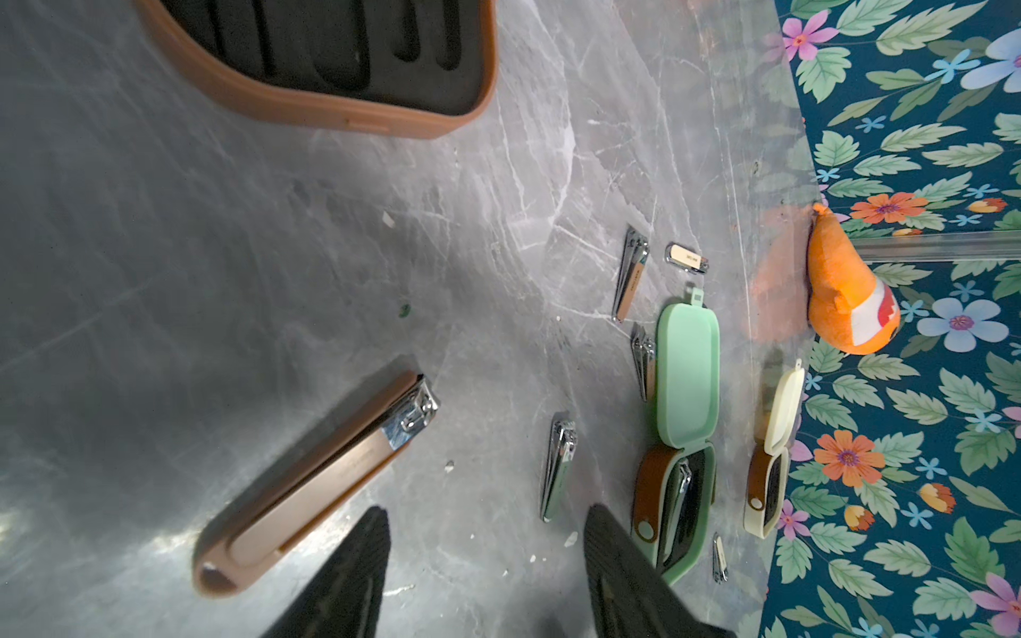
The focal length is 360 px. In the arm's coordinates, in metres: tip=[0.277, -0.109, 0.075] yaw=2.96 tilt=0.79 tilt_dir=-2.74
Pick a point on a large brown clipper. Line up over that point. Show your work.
Large brown clipper: at (320, 485)
Spot straight below the gripper: (404, 457)
Error right in the image ≈ -0.028 m
Error up in the image ≈ -0.001 m
Image right, in the arm's axes = (cos(yaw), sin(yaw)) = (cos(2.96), sin(2.96)) = (-0.984, 0.181)
Image up, in the arm's axes = (-sin(yaw), cos(yaw)) = (-0.181, -0.984)
Move = error right · image right + error up · image up = -0.028 · (-0.984, 0.181) + (-0.001) · (-0.181, -0.984) = (0.028, -0.004) m
Goal = tip + move = (0.277, -0.109) + (0.028, -0.004) = (0.305, -0.113) m
Distance to move = √(0.028² + (-0.004)²) = 0.028 m
Already lined up (within 0.02 m)? 0.028 ≥ 0.02, so no
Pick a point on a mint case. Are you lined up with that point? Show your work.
Mint case: at (687, 376)
Spot straight below the gripper: (404, 457)
Error right in the image ≈ 0.258 m
Error up in the image ≈ -0.006 m (measured parallel to the ground, though from here the point appears above the landing spot)
Image right, in the arm's axes = (cos(yaw), sin(yaw)) = (cos(2.96), sin(2.96)) = (-0.984, 0.181)
Image up, in the arm's axes = (-sin(yaw), cos(yaw)) = (-0.181, -0.984)
Move = error right · image right + error up · image up = 0.258 · (-0.984, 0.181) + (-0.006) · (-0.181, -0.984) = (-0.253, 0.053) m
Goal = tip + move = (0.277, -0.109) + (-0.253, 0.053) = (0.024, -0.056) m
Distance to move = √((-0.253)² + 0.053²) = 0.258 m
Lined up (within 0.02 m)? 0.258 ≥ 0.02, so no
